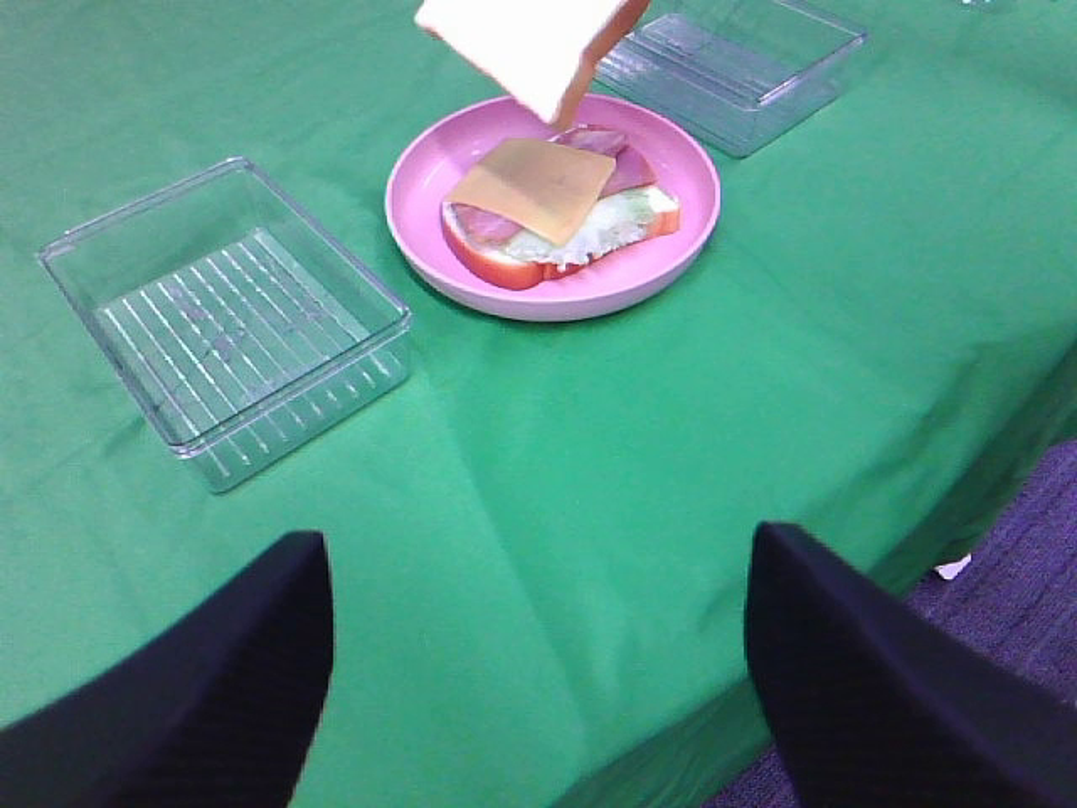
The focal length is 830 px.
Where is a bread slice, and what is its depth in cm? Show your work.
Position in the image: (636, 214)
Edges: (450, 248), (677, 228)
Apparent span = sqrt((677 - 450)^2 + (248 - 228)^2) = 228 px
Physical span: about 14.2 cm
Distance from the camera = focal length * physical span / apparent span = 830 * 14.2 / 228 = 51.7 cm
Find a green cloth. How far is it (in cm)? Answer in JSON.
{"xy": [541, 512], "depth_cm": 40.7}
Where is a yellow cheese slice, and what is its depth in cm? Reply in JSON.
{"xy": [544, 184], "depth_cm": 52.2}
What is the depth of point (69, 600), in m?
0.385
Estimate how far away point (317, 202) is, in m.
0.568
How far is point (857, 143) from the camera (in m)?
0.592
